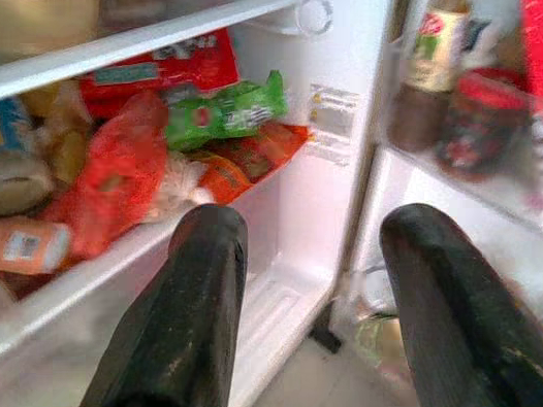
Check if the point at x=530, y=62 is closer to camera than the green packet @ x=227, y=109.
yes
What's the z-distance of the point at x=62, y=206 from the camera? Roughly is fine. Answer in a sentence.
Looking through the camera, the point at x=62, y=206 is about 0.44 meters away.
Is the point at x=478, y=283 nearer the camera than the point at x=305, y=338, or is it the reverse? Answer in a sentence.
For the point at x=478, y=283 versus the point at x=305, y=338, closer to the camera is the point at x=478, y=283.
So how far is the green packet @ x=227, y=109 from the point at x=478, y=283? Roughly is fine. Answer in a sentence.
Taking depth into account, the green packet @ x=227, y=109 and the point at x=478, y=283 are 0.47 meters apart.
